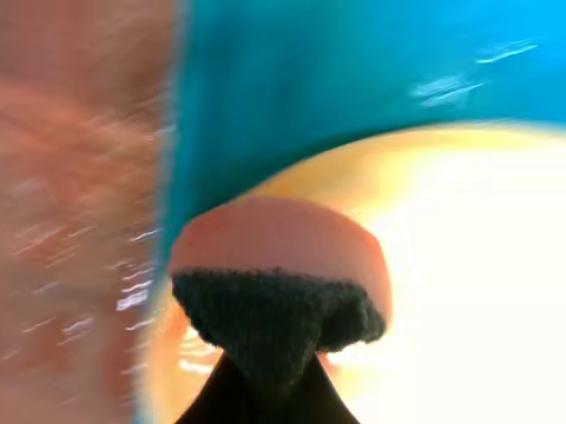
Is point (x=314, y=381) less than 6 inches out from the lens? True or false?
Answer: True.
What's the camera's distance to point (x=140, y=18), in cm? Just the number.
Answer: 11.4
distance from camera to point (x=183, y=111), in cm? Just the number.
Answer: 12.1
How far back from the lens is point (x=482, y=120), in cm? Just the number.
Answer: 11.0
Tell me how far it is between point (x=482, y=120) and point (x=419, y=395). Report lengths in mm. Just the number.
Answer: 97
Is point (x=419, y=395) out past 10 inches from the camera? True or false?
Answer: False.
